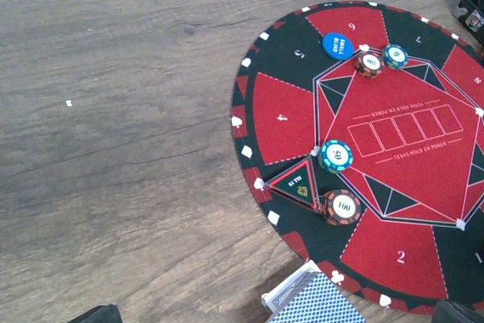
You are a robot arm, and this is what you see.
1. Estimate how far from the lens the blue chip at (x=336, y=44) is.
0.480 m
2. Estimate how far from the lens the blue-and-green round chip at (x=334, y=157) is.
0.397 m
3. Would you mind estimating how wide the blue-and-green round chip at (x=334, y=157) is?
0.040 m
